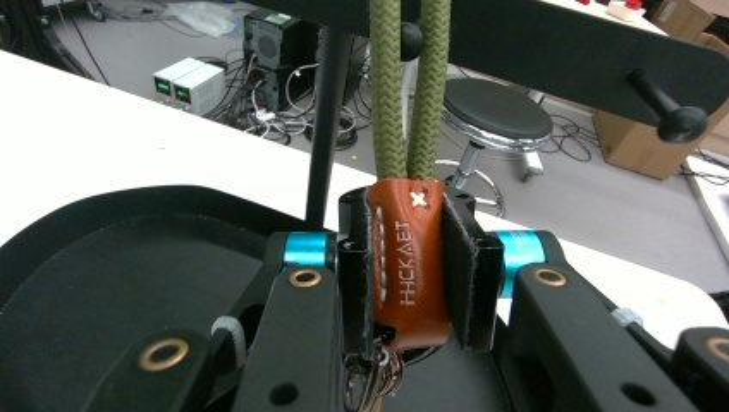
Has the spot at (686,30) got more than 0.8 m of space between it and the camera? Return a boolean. true
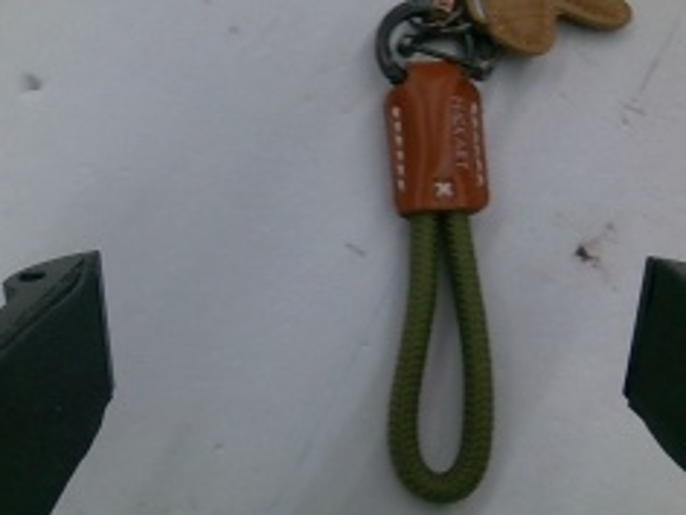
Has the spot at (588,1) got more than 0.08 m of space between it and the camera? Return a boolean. true
